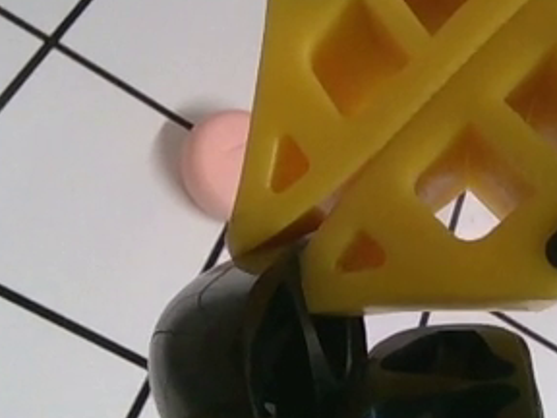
<question>how far apart the spot at [82, 279] and the spot at [190, 242]
Answer in millimeters. Roughly is fine. Digits only.</question>
<answer>45</answer>
<question>What's the camera's distance to the spot at [467, 302]? Answer in millimeters. Roughly is fine. Digits only.</question>
<answer>80</answer>
<question>Work out how far the spot at [298, 91] is from the camera's viewpoint. Answer in millimeters. Roughly is fine. Digits only.</question>
<answer>87</answer>
